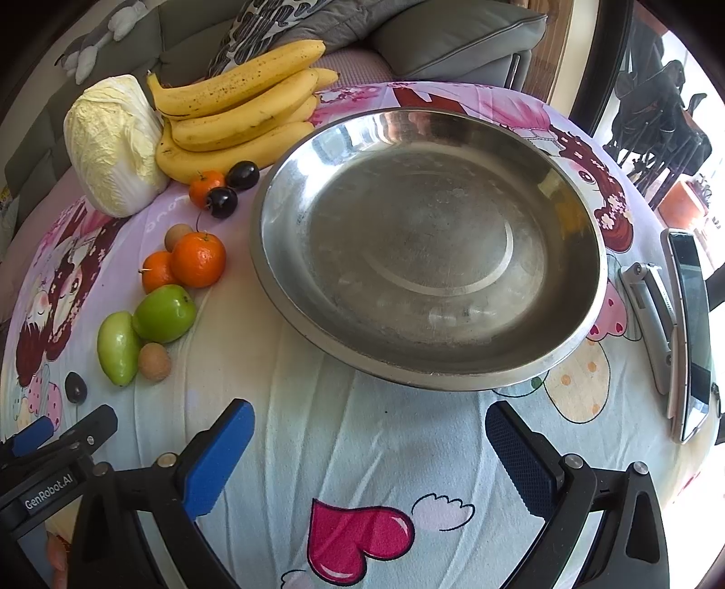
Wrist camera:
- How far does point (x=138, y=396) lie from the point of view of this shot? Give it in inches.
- 5 in
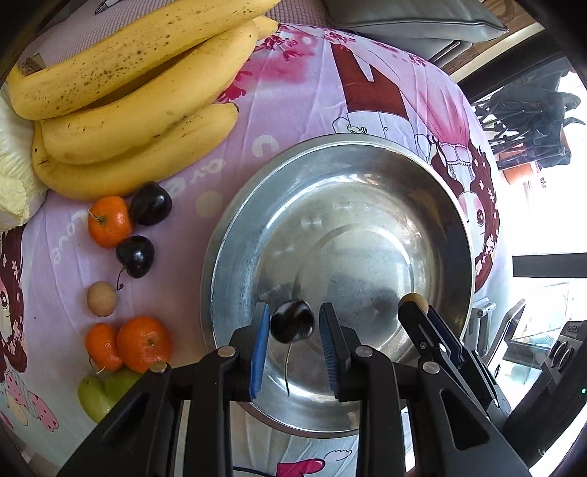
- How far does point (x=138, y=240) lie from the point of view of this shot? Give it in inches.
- 5 in
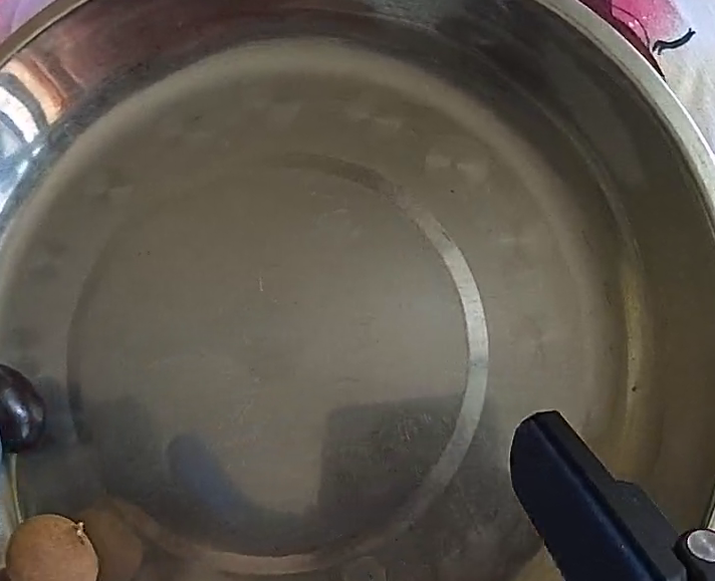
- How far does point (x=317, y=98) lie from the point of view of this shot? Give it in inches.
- 7 in
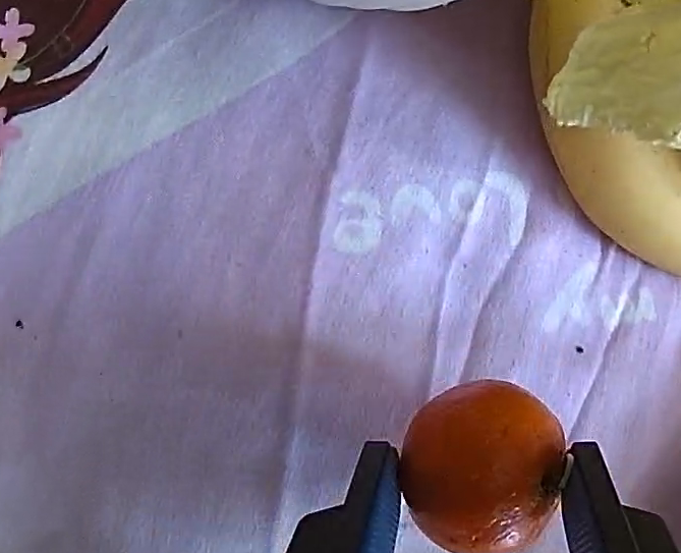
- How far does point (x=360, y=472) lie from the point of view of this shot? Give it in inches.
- 4 in
